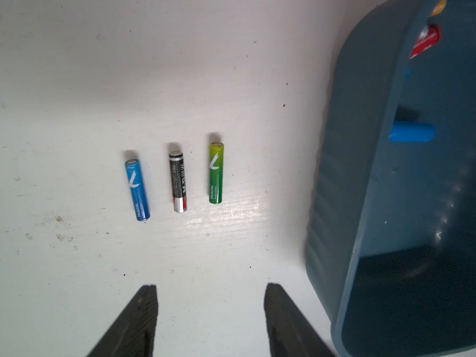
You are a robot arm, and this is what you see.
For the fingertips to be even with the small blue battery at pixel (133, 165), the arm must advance 75 millimeters.
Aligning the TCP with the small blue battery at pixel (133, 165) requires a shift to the left.
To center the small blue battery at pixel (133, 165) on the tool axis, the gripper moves 55 millimeters left and 20 millimeters up.
